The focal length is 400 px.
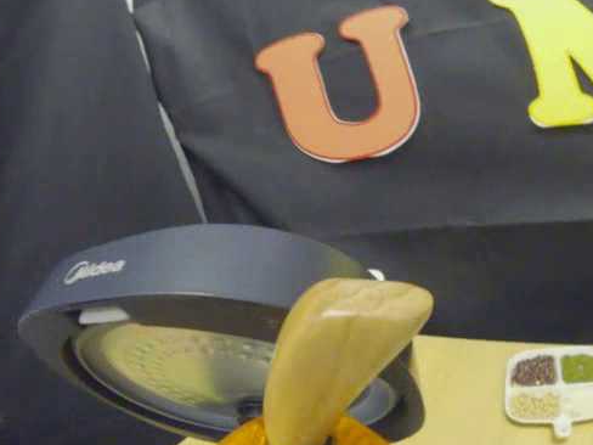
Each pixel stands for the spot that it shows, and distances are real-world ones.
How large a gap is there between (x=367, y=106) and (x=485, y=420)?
0.597m

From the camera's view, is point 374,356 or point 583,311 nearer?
point 374,356

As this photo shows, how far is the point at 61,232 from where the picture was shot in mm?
837

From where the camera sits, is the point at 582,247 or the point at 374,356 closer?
the point at 374,356

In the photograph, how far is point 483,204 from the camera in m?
0.598

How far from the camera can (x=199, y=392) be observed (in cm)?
22.0

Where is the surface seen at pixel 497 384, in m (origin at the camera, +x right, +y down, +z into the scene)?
(0.291, 0.256, 0.458)

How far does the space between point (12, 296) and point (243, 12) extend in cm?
104.4

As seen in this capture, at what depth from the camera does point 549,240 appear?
54.4cm

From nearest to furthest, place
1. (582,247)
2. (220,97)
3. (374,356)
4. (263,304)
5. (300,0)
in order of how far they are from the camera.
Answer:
(374,356) < (263,304) < (582,247) < (300,0) < (220,97)

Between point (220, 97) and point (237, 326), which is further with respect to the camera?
point (220, 97)

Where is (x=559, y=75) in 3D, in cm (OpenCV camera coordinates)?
(41.1, -27.5, 47.0)

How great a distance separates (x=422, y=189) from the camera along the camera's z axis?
651mm

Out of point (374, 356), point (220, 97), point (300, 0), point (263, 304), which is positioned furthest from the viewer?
point (220, 97)

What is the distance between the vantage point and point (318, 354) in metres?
0.089

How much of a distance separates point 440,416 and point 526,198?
40.3cm

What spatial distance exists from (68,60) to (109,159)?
1.012 ft

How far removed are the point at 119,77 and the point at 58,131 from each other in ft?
0.690

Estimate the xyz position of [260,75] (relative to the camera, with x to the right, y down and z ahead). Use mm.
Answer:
(-69, -331, 720)

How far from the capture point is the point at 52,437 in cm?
85.4

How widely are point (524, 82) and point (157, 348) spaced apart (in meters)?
0.636

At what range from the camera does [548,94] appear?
49.1 cm

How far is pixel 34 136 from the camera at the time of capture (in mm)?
776
